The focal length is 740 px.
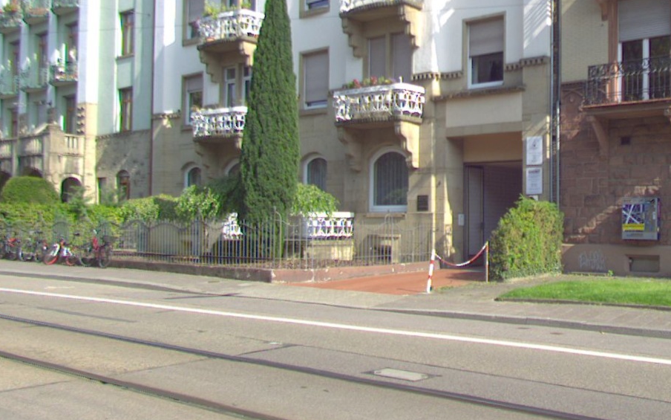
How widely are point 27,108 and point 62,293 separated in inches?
1043

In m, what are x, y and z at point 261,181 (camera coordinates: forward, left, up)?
(19.59, 1.80, 0.71)

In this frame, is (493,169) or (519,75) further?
(493,169)

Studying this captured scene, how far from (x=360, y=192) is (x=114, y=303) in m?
10.6

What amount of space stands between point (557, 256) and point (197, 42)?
19040 mm

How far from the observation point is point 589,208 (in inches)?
734

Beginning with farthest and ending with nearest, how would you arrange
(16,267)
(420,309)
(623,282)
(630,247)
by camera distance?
(16,267)
(630,247)
(623,282)
(420,309)

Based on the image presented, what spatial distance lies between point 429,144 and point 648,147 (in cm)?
691

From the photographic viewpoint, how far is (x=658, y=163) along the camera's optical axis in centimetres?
1726

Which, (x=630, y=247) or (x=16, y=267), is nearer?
(x=630, y=247)

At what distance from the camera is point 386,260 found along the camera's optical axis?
23.7 metres

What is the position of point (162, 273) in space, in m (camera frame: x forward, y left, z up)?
(21.67, 4.61, -1.69)

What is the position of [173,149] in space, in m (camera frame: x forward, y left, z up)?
(32.99, 6.63, 2.48)

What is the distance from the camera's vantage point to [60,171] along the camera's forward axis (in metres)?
36.5

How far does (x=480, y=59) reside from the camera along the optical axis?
937 inches

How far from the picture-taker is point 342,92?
24894mm

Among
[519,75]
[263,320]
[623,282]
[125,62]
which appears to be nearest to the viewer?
[263,320]

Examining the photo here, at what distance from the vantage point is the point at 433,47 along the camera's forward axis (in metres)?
22.3

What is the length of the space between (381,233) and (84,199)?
1870 centimetres

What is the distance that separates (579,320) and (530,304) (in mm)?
1887

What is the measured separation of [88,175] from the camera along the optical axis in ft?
122

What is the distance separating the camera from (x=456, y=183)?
2232cm

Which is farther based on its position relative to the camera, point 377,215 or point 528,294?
point 377,215
